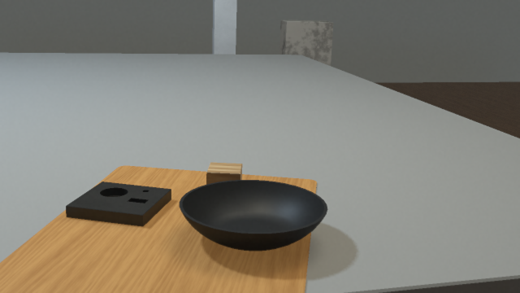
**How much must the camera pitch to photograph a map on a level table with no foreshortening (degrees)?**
75°

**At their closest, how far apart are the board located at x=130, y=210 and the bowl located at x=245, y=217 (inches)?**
1.7 in

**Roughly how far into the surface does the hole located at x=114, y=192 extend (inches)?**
0.3 in

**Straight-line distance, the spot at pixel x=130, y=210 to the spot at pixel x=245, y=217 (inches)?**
4.5 in

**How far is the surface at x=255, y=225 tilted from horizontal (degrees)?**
0°

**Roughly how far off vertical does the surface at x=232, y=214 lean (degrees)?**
61°

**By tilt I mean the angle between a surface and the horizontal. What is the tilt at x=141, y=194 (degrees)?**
2°

